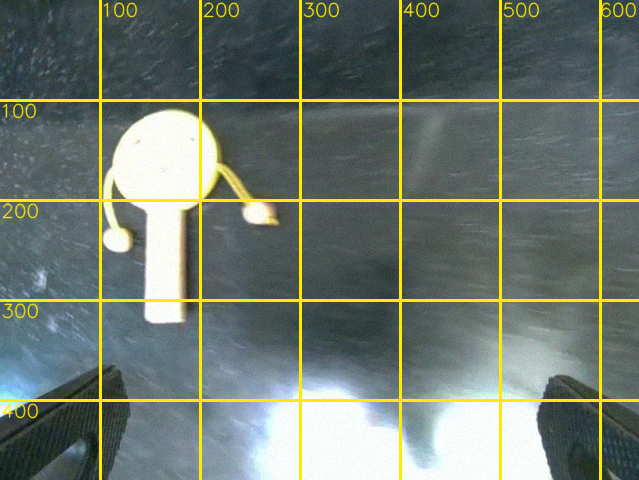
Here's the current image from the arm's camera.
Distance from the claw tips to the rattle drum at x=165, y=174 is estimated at 14.1cm.
